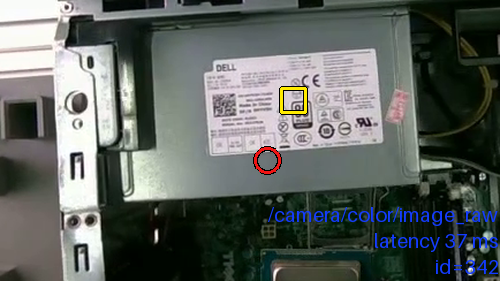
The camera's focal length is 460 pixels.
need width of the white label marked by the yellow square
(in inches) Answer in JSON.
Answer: {"result_in": 1.7}
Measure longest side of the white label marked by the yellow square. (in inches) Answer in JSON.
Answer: {"result_in": 3.1}
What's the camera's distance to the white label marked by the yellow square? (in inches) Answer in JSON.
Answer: {"result_in": 8.0}
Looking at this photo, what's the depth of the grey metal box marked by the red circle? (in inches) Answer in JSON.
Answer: {"result_in": 8.0}
